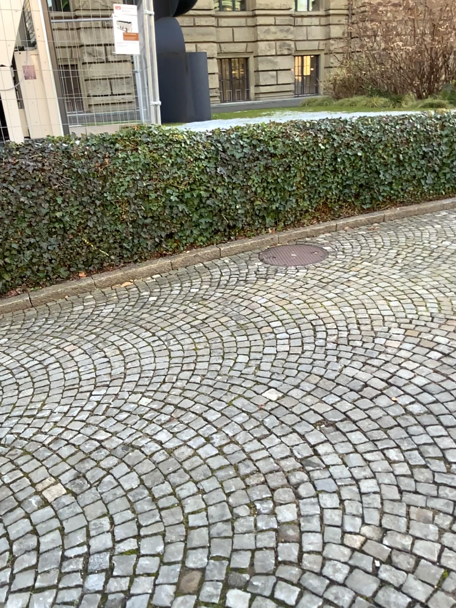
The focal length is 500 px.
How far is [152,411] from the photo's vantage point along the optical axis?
304 cm

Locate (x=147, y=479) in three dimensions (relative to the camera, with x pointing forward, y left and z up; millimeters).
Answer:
(2467, 392, -898)

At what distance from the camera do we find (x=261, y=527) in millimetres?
2104

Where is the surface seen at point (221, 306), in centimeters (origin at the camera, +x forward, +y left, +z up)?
(439, 5, -8)

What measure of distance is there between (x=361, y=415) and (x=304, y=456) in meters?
0.48

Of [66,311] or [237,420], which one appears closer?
[237,420]

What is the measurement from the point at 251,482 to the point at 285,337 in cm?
152

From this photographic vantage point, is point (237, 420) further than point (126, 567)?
Yes

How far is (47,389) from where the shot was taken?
3.39 metres

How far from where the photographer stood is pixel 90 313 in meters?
4.55

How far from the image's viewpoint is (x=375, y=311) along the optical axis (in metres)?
4.01

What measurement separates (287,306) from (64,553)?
267 centimetres

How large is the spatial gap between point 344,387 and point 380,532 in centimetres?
113

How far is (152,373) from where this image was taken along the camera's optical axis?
136 inches

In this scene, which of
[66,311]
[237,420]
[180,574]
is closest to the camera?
[180,574]

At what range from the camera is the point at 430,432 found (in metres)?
2.62

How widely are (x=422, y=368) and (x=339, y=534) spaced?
149 cm

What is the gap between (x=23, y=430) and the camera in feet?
9.79

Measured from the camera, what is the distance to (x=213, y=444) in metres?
2.69

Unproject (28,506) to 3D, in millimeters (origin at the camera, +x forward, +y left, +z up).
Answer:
(2385, 944, -992)

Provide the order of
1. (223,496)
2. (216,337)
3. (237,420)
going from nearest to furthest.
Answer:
(223,496)
(237,420)
(216,337)

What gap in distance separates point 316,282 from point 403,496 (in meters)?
2.68

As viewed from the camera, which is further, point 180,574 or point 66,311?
point 66,311
